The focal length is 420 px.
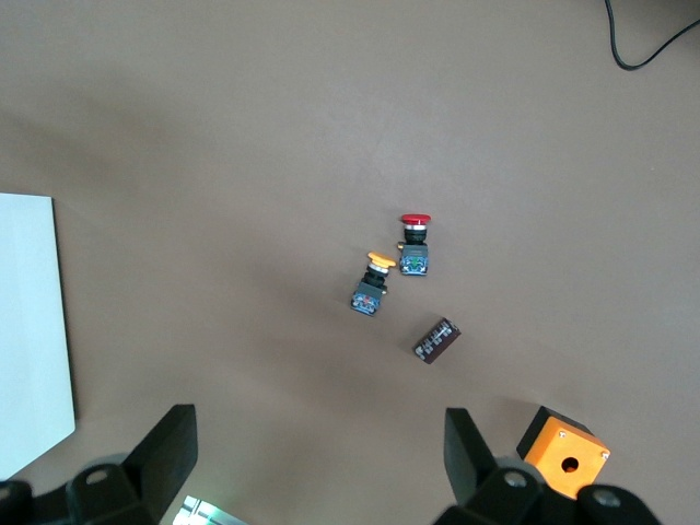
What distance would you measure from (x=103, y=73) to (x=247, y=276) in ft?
1.110

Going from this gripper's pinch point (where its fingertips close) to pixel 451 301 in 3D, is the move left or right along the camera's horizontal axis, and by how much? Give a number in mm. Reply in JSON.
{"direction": "right", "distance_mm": 145}

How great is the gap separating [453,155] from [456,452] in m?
0.478

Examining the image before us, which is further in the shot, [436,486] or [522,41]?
[436,486]

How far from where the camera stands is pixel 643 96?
0.526 m

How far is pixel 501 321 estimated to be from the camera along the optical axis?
575 millimetres

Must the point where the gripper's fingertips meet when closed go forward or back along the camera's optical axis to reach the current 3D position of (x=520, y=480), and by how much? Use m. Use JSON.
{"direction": "back", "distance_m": 0.060}

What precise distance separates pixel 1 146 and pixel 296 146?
0.424 m

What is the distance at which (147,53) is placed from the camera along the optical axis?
0.564 metres

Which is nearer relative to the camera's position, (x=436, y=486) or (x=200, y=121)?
(x=200, y=121)

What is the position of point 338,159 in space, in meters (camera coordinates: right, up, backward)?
(-0.019, 0.140, -0.564)

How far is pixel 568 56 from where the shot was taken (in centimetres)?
52.6

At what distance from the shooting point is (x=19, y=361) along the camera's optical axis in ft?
1.730

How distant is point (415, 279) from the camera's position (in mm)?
577

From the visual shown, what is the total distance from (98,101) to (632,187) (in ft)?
2.371

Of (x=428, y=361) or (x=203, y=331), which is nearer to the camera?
(x=428, y=361)

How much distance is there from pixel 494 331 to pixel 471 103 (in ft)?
1.000

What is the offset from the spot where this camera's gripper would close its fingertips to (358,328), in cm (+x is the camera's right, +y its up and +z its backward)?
(1.8, -3.0, -42.8)

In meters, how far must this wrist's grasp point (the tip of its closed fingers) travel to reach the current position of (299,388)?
0.466

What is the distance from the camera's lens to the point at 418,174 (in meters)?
0.559

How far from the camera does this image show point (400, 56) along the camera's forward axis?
0.541 metres

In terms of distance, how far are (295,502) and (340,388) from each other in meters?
0.195

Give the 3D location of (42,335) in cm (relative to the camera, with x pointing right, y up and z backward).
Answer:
(-42.0, -9.6, -56.7)

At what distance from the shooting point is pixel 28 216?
1.819ft

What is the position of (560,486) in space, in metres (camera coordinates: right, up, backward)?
(0.265, -0.283, -0.534)
